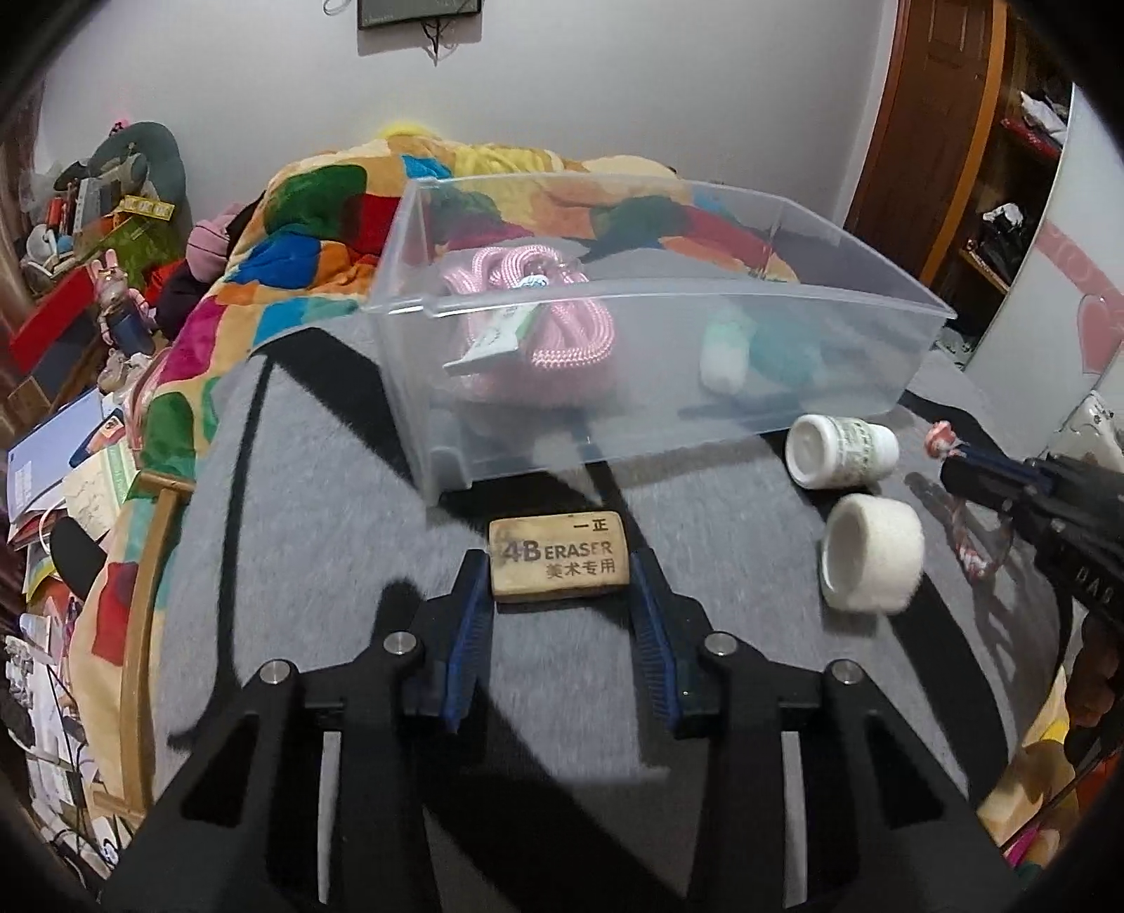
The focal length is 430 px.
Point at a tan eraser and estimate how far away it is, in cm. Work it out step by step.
Position in the image: (556, 556)
Edge pixels: (490, 561), (626, 550)
Span in the image = √((626 − 490)² + (561 − 550)²) = 136 px
Actual span ≈ 3.9 cm
Depth = focal length × actual span ÷ span in the image = 430 × 3.9 ÷ 136 = 12.3 cm
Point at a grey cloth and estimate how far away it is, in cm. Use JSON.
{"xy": [334, 524], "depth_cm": 13.6}
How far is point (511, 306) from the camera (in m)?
0.10
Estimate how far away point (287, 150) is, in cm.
100.8
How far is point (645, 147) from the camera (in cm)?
140.7
